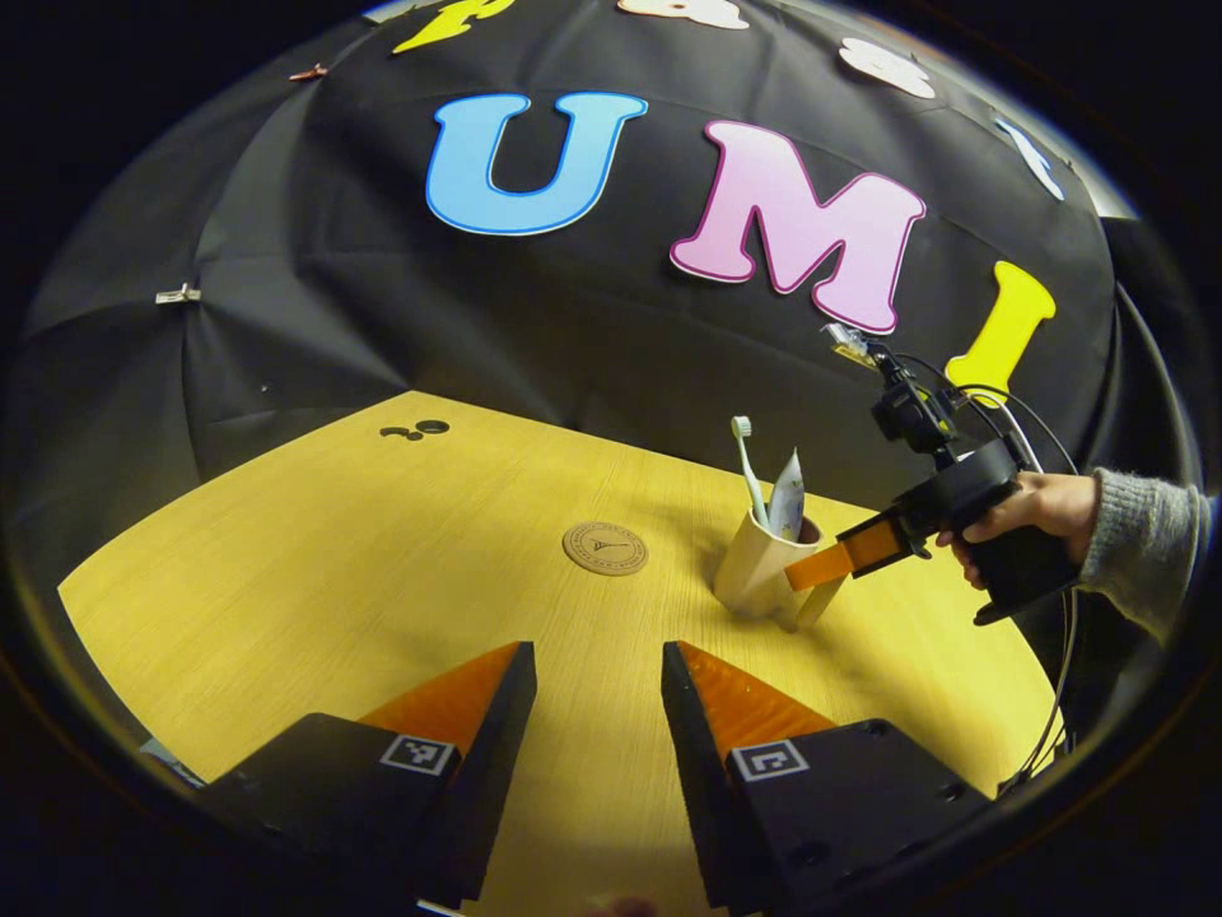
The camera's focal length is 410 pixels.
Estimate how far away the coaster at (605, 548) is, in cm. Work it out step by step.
Real span ≈ 9.4 cm
Endpoints: (563, 540), (648, 557)
Span in the image = √((648 - 563)² + (557 - 540)²) = 87 px
Distance = focal length · real span / span in the image = 410 · 9.4 / 87 = 44.3 cm
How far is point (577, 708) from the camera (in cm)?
24.0
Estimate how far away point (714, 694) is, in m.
0.107
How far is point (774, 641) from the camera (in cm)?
33.1
